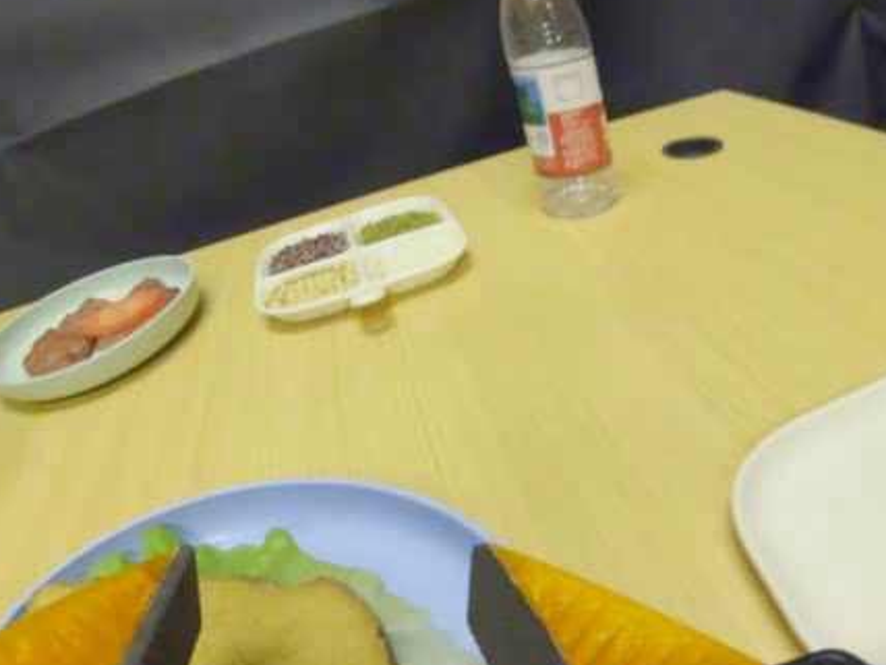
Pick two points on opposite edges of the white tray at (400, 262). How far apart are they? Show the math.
Physical size ≈ 17.3 cm
Edge pixels: (254, 291), (462, 228)
Size in pixels = √((462 − 254)² + (291 − 228)²) = 217 px
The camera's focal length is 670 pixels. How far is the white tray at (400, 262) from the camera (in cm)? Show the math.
Distance from the camera = focal length × physical size ÷ size in pixels = 670 × 17.3 ÷ 217 = 53.4 cm
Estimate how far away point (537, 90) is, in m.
0.46
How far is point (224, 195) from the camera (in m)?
0.82
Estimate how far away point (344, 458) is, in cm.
31.6
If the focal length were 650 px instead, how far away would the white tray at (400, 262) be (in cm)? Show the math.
Distance from the camera = focal length × physical size ÷ size in pixels = 650 × 17.3 ÷ 217 = 51.8 cm
